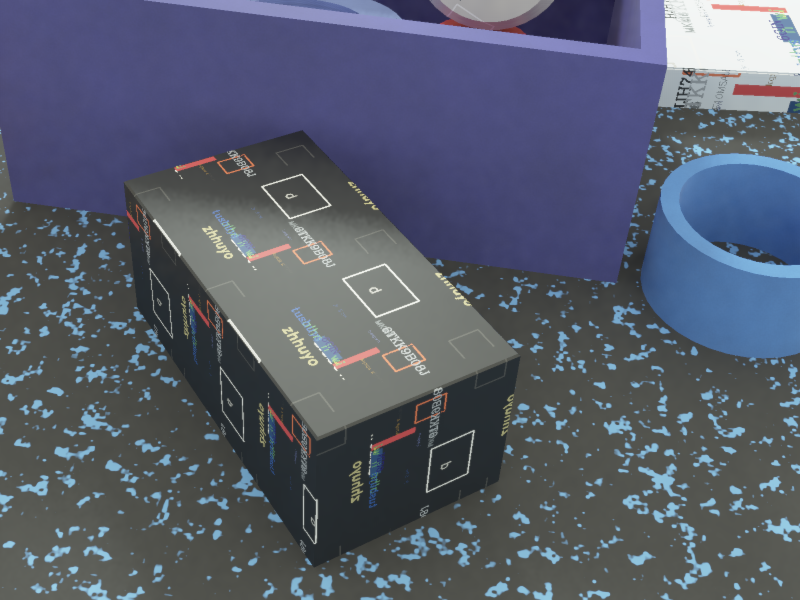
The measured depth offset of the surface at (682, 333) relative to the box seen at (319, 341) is 12.1 cm.
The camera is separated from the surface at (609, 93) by 52.1 cm.
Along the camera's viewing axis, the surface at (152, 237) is 49.6 cm out.
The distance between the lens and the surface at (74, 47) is 54.3 cm.
